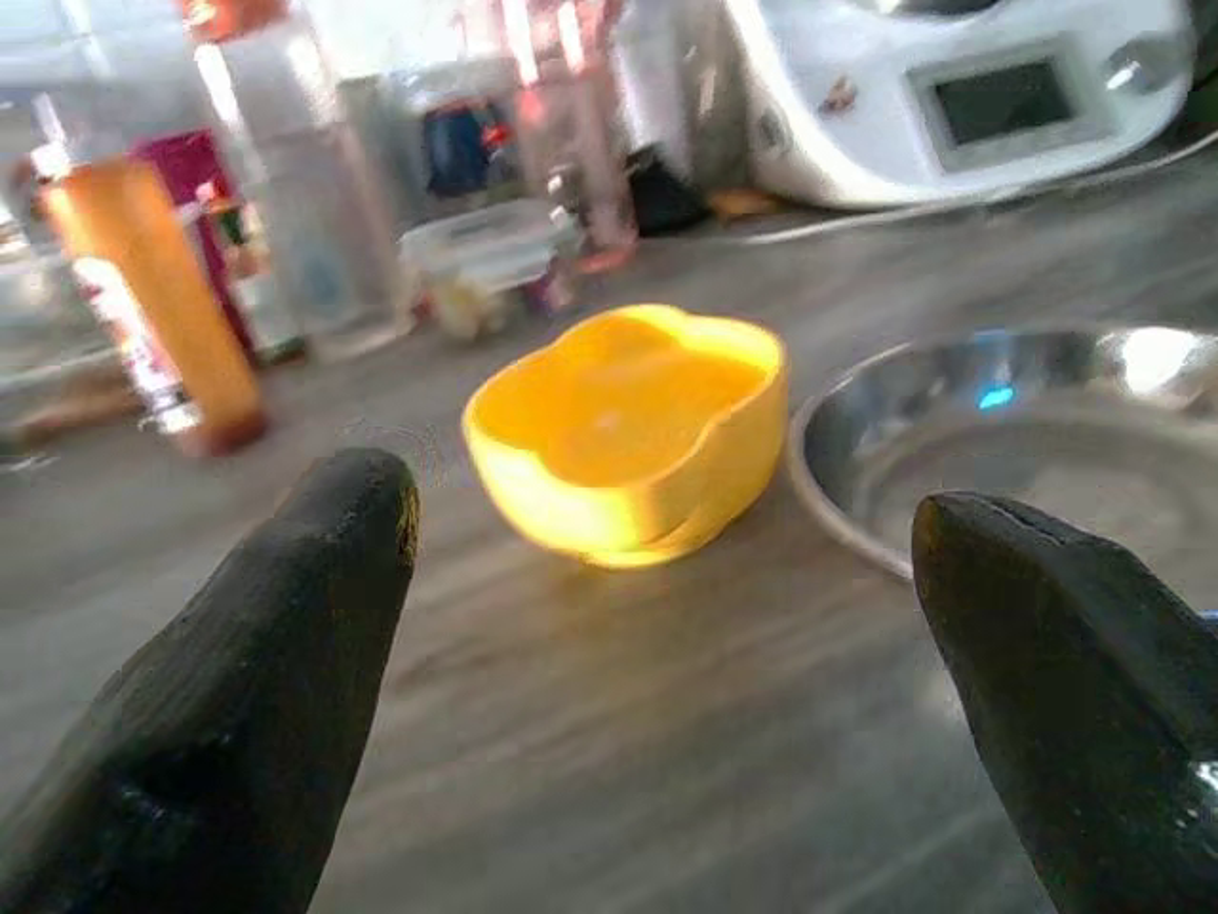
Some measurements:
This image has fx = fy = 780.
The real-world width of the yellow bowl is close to 11 cm.
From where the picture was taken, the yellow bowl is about 29 cm away.
